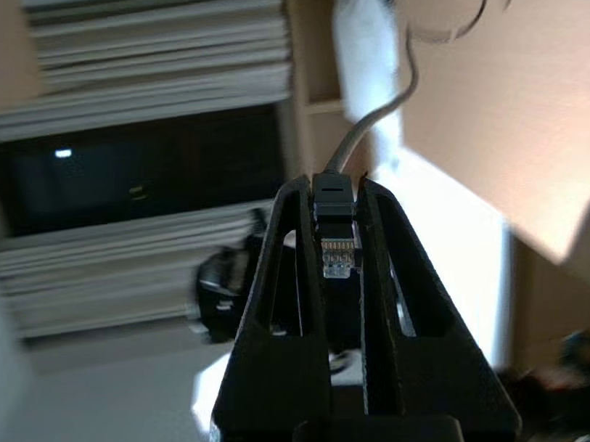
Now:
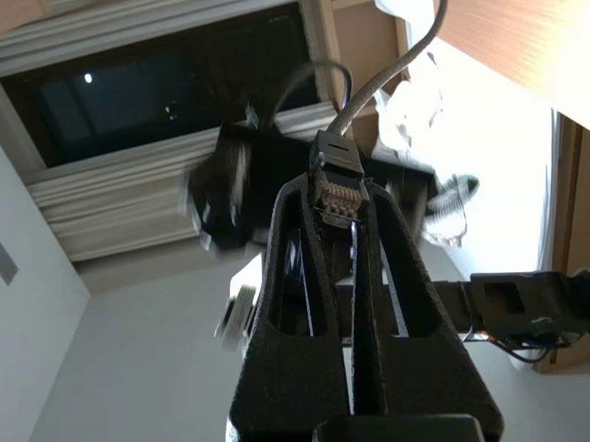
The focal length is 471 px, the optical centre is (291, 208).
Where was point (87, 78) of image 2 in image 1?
[64, 153]
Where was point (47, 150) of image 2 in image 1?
[13, 220]
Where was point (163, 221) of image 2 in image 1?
[124, 302]
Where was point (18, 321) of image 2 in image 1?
out of view
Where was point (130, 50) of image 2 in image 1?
[113, 131]
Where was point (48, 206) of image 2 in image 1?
[4, 277]
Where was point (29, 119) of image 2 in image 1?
[0, 188]
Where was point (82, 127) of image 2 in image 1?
[52, 200]
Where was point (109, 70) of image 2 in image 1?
[87, 148]
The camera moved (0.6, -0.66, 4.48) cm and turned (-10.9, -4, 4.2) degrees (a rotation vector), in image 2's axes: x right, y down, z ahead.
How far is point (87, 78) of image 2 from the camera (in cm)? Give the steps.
Match in image 1: (64, 153)
Lens distortion: small
With the camera's turn undone = (64, 153) rotated by (10.9, 4, -4.2) degrees = (89, 78)
Disparity in x = 89 - 87 = 2 px, too small to triangulate
Depth ~ 263.7 cm
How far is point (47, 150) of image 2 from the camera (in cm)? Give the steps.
Match in image 1: (13, 220)
Lens distortion: small
With the camera's turn undone = (13, 220) rotated by (10.9, 4, -4.2) degrees = (52, 150)
Disparity in x = 52 - 47 = 5 px, too small to triangulate
Depth ~ 285.4 cm
